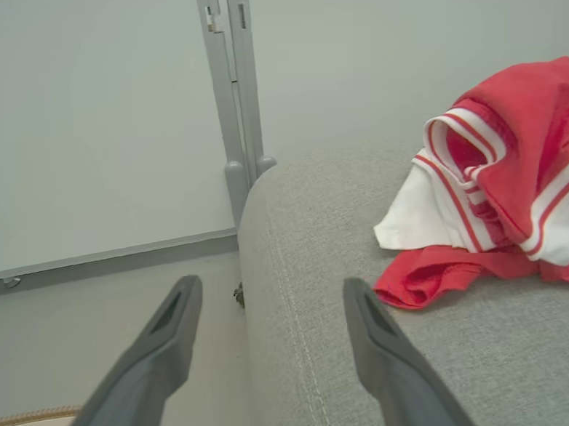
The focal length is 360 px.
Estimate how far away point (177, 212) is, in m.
0.775
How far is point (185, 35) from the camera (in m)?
0.584
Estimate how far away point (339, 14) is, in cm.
59.4
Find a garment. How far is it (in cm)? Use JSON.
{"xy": [511, 186], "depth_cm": 19.7}
